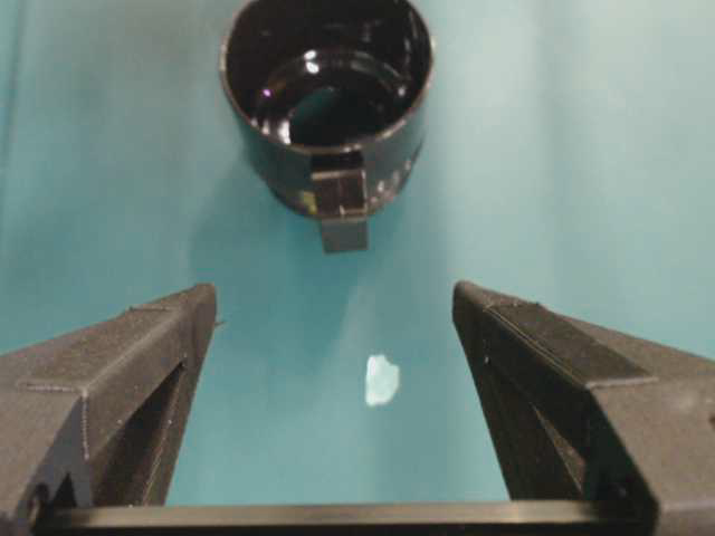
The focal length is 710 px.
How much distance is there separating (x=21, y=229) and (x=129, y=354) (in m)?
0.211

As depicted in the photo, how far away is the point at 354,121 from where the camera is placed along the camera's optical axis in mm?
293

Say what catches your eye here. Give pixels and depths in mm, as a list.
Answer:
- cup holder (330,101): 296 mm

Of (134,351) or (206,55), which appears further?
(206,55)

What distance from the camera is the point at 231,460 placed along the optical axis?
0.857 ft

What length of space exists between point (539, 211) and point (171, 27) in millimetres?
186

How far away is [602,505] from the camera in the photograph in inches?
3.67

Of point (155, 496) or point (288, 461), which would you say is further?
point (288, 461)

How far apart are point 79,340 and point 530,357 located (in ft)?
0.245

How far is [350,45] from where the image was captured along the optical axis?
0.958 ft

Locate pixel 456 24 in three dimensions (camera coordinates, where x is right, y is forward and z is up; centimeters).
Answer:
(5.1, 32.2, 10.9)

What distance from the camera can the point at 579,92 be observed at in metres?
0.307

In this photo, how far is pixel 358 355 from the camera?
27.2 cm

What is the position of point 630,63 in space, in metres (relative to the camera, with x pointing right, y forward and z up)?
(0.126, 0.311, 0.088)

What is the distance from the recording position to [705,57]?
31.1 centimetres

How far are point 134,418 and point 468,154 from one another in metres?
0.203

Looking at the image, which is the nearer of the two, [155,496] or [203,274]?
[155,496]

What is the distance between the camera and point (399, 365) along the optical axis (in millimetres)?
270
